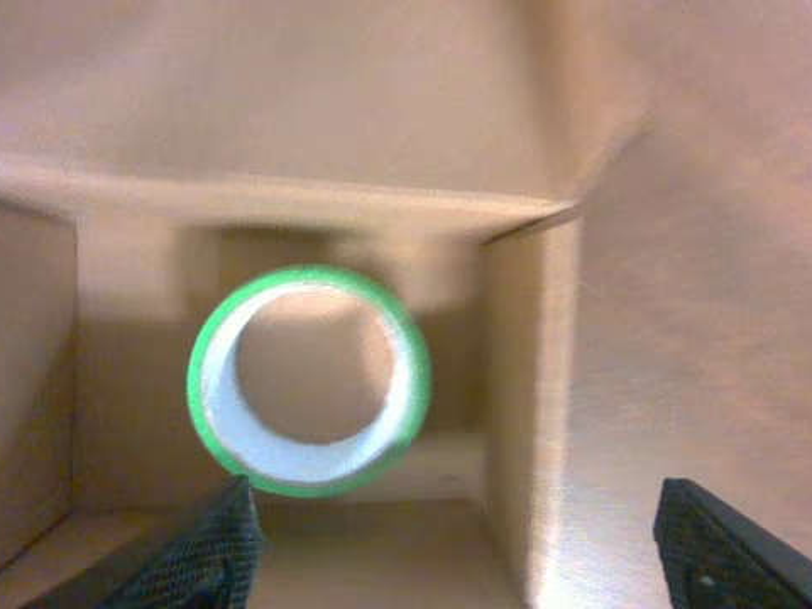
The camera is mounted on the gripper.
In which direction and by how much should the end effector translate sideways to align with the green tape roll at (x=293, y=467) in inches?

left: 2.8

What forward distance along the tool axis separates the fingertips from the green tape roll at (x=293, y=467) in inches? Leave out the unit.

4.4

